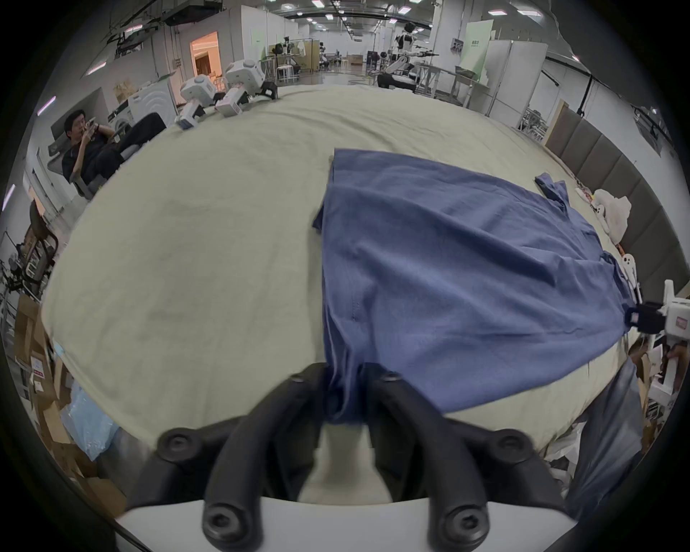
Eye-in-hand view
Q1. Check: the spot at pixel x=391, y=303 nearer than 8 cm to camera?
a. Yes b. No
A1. b

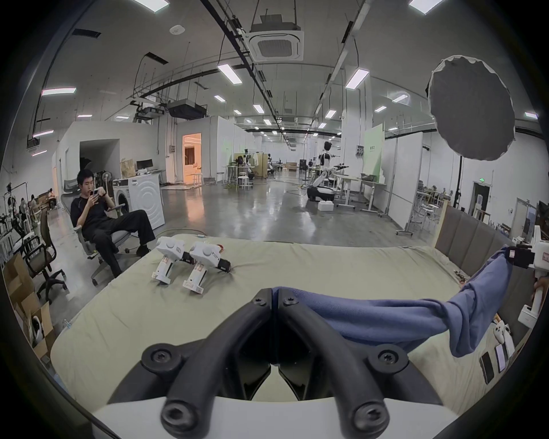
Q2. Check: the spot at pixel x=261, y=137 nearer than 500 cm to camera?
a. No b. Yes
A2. a

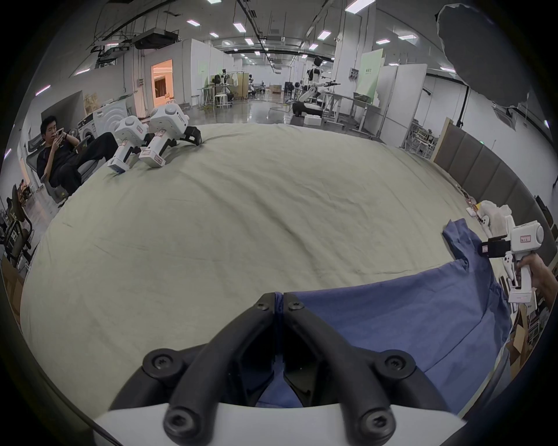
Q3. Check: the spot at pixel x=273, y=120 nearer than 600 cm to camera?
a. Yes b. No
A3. a

